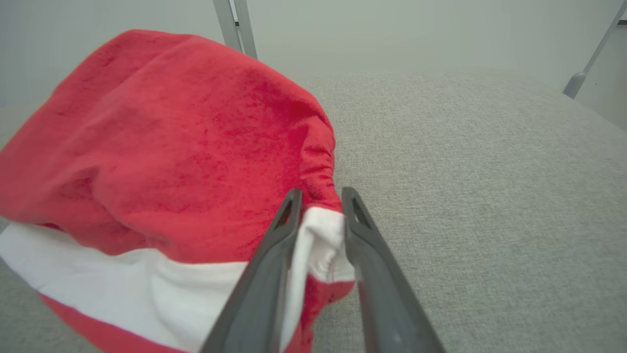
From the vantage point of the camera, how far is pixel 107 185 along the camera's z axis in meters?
0.12

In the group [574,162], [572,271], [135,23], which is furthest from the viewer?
[135,23]

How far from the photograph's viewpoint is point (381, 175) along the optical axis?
202mm

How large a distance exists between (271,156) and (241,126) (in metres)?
0.02

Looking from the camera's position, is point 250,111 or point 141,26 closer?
point 250,111

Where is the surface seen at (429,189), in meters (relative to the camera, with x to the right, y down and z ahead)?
(0.091, 0.011, 0.189)

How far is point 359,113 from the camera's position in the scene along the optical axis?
27.4 centimetres

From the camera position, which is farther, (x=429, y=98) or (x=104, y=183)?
(x=429, y=98)

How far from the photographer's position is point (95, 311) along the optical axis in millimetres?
120

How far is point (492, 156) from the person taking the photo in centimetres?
21.3

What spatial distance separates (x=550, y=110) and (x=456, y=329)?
0.969 feet

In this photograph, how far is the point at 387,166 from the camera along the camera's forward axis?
8.20 inches

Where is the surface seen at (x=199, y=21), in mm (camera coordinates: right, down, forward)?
(-289, -391, 602)

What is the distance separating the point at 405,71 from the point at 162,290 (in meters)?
0.41

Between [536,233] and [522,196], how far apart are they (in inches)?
1.29

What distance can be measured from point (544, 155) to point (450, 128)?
0.08 metres

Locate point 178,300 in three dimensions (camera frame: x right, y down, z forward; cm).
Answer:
(-6.1, 5.6, 10.8)

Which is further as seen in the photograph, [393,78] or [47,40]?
[47,40]

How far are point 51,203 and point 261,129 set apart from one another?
0.12 metres

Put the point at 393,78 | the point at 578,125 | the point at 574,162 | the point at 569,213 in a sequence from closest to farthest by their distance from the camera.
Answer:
the point at 569,213 < the point at 574,162 < the point at 578,125 < the point at 393,78

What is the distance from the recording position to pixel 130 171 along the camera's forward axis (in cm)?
11.7

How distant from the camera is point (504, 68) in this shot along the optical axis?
1.249 feet

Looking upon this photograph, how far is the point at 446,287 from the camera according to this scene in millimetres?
140
